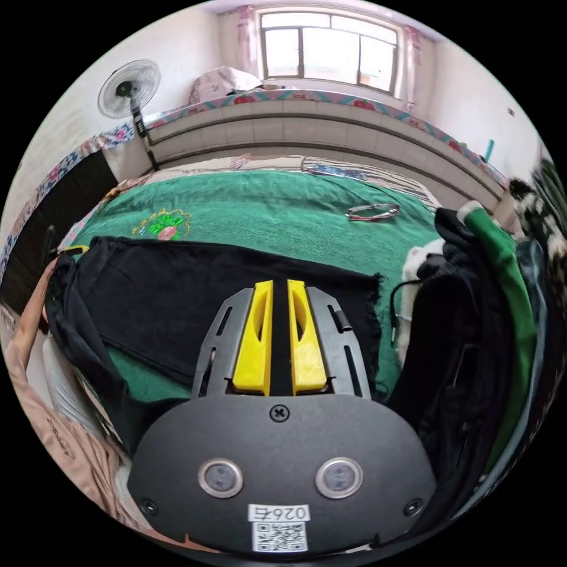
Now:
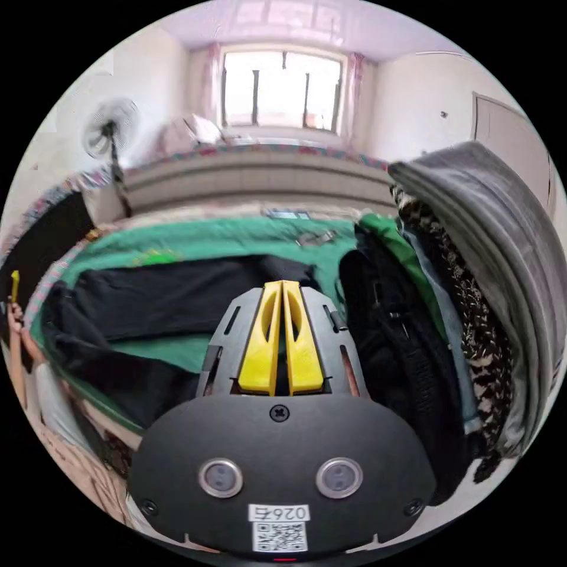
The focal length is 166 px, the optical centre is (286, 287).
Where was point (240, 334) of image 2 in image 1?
moved
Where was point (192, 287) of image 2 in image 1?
[193, 266]
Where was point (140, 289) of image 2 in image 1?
[141, 260]
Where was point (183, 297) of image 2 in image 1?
[181, 279]
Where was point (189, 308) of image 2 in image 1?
[185, 295]
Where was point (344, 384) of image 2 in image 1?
on the gripper
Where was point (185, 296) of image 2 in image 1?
[183, 277]
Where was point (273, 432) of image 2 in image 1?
on the gripper
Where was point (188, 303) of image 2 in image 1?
[185, 288]
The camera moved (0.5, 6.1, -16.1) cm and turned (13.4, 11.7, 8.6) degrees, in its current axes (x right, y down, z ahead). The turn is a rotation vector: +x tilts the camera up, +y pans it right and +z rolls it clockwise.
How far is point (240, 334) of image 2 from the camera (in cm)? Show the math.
In image 1: it moved, so can't triangulate
Depth by eye ~ 7.8 cm
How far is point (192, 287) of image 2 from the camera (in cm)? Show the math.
In image 1: (193, 266)
Lens distortion: too large to triangulate
Depth by eye ~ 44.8 cm
